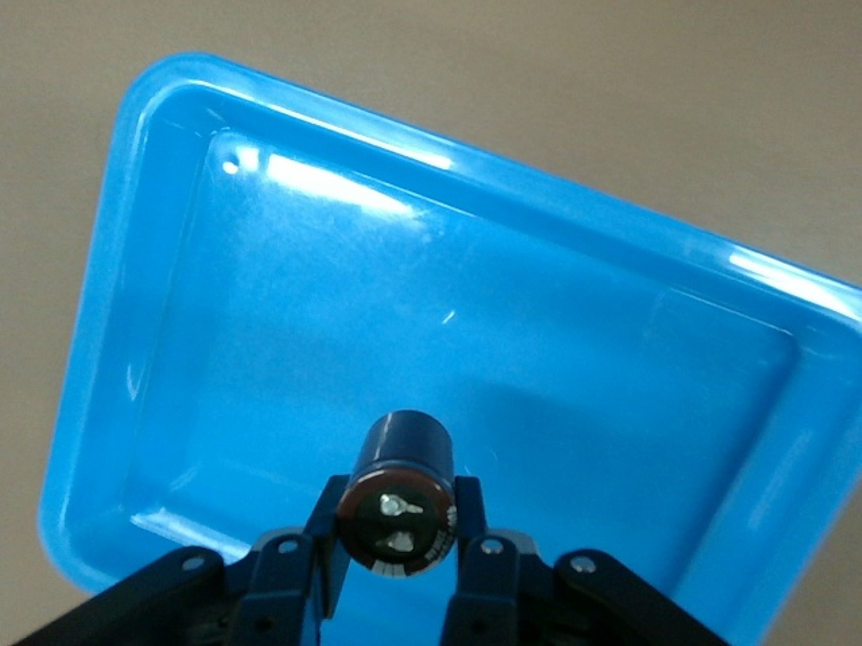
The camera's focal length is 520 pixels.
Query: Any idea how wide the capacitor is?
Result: 28 millimetres
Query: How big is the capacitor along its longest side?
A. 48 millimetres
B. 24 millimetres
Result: A.
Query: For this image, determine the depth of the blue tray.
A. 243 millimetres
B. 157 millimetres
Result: A.
